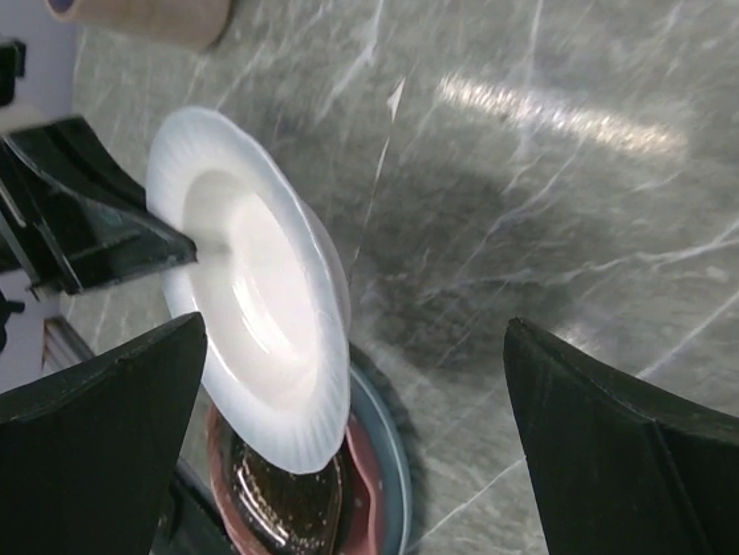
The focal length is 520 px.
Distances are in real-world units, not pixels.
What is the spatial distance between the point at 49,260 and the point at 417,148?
233 millimetres

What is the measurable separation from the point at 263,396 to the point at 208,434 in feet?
0.668

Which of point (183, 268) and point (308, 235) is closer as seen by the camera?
point (308, 235)

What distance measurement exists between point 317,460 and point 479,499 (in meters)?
0.140

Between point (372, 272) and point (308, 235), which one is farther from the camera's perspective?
point (372, 272)

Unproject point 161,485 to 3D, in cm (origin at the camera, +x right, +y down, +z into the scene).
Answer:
(-4.8, 4.8, 12.1)

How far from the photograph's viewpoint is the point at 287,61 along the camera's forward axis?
0.387m

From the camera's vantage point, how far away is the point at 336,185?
1.216ft

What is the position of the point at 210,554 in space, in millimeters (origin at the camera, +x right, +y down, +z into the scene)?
(-162, 281, 533)

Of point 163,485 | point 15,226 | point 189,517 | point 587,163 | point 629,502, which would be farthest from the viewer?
point 189,517

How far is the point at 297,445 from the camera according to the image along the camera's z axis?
248mm

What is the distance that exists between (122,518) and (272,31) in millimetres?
377

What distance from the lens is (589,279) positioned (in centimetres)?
26.5

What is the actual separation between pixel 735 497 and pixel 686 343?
216 millimetres

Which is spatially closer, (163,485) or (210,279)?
(163,485)

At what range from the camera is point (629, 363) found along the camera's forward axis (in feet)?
0.846

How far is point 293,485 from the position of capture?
390 mm

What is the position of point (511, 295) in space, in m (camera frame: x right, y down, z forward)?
(0.080, 0.010, 0.294)

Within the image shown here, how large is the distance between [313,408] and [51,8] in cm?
36.1

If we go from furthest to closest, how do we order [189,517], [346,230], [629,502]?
[189,517]
[346,230]
[629,502]

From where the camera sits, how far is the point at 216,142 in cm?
22.2

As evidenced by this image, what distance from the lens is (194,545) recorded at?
0.552 meters

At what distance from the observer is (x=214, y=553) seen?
1.726ft
